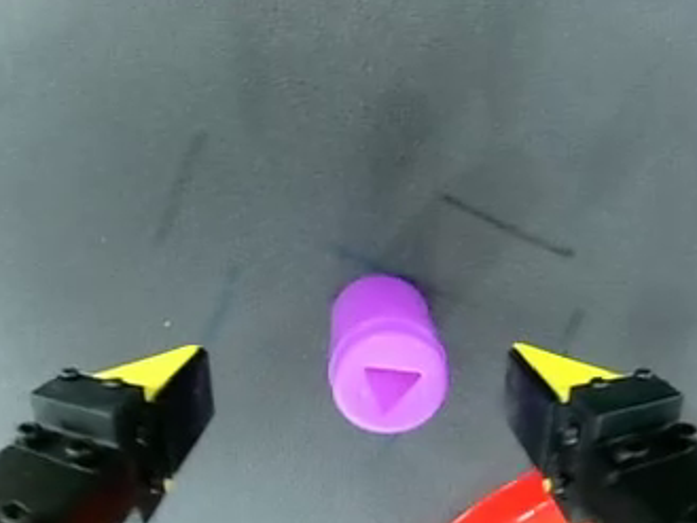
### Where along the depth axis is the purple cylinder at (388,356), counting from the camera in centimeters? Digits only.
10.9

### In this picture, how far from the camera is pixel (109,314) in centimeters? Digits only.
17.1

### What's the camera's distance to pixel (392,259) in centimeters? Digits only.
16.0

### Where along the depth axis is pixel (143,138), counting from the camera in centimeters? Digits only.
15.6

